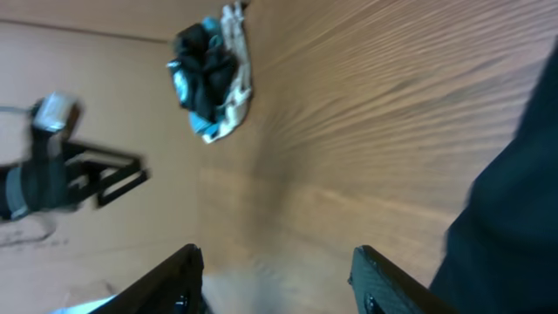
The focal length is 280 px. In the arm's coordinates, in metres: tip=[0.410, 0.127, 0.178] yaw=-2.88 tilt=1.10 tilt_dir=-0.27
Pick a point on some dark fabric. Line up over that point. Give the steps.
Dark fabric: pixel (497, 276)
Where the gripper would land: (519, 213)
Gap right in the picture ≈ -0.014 m
Gap up in the picture ≈ -0.047 m
Picture right, in the arm's axes = (cos(yaw), sin(yaw)) = (cos(-2.88), sin(-2.88)) = (-0.966, -0.259)
Picture up, in the arm's axes = (-sin(yaw), cos(yaw)) = (0.259, -0.966)
Move = gap right × picture right + gap up × picture up = -0.014 × (-0.966, -0.259) + (-0.047) × (0.259, -0.966) = (0.001, 0.049) m
Goal = tip + move = (0.410, 0.127) + (0.001, 0.049) = (0.411, 0.176) m
Length of the move = √(0.001² + 0.049²) = 0.049 m
Lined up before the move (within 0.02 m)? 0.049 ≥ 0.02, so no
